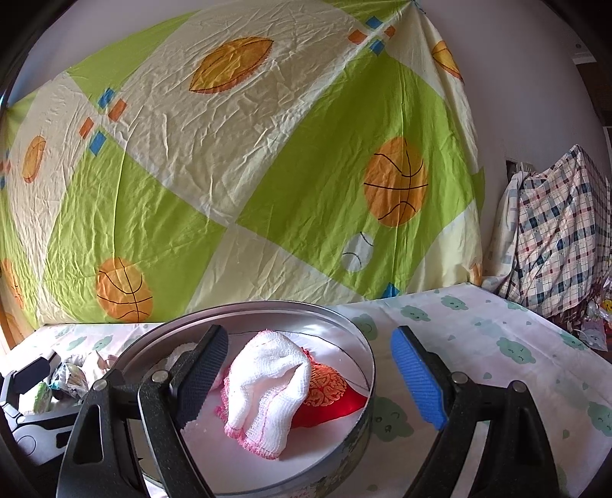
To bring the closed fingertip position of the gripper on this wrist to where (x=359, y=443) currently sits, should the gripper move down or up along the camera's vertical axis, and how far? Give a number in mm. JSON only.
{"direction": "down", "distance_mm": 86}

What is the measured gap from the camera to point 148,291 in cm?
36.2

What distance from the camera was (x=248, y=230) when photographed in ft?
1.222

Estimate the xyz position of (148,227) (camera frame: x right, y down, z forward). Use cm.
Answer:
(-26.6, -6.0, 32.3)

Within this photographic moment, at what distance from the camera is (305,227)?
0.395m

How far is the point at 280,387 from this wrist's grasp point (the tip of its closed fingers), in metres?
0.065

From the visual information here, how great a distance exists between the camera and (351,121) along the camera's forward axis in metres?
0.349

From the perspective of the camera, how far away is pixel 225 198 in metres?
0.340

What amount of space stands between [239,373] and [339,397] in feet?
0.274

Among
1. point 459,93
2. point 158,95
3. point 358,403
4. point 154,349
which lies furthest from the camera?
point 459,93

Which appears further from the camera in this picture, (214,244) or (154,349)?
(214,244)

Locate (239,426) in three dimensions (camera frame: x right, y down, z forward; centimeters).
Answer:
(-5.4, 12.7, 14.6)

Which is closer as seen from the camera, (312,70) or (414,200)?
(312,70)

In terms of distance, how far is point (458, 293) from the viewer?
1.338 ft

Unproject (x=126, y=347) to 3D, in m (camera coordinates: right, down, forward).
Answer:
(-0.327, 0.150, 0.307)

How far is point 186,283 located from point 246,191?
194mm

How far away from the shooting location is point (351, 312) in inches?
15.43

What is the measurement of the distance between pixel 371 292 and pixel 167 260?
37.5cm

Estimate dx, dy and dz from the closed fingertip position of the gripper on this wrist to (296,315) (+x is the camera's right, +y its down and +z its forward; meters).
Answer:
(-0.018, 0.033, 0.184)

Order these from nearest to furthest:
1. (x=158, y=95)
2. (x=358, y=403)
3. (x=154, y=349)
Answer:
(x=358, y=403)
(x=154, y=349)
(x=158, y=95)

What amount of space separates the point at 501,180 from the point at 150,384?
70.9 centimetres

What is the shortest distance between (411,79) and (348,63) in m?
0.138

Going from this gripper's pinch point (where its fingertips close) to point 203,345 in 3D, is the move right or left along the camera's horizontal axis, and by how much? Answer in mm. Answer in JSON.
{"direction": "left", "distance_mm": 48}

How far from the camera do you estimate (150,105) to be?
0.879 ft

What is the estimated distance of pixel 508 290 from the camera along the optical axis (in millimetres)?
411

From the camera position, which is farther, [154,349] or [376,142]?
[376,142]

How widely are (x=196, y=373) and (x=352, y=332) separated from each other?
0.604ft
